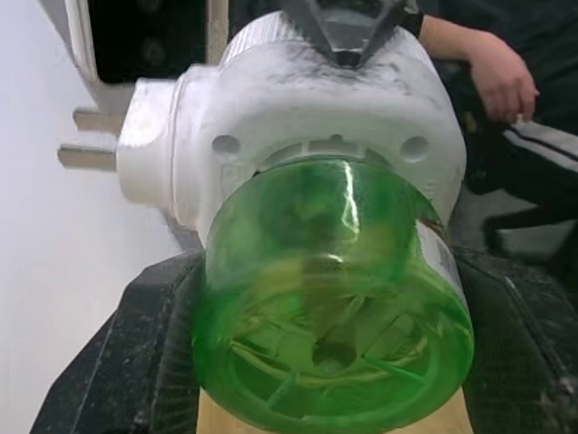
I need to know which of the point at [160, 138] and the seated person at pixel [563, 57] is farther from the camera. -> My answer is the seated person at pixel [563, 57].
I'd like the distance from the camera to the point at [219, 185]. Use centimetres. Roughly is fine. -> 11 cm.
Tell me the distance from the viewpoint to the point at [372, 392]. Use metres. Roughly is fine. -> Looks like 0.09 m.
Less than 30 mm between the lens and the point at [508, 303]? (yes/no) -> no
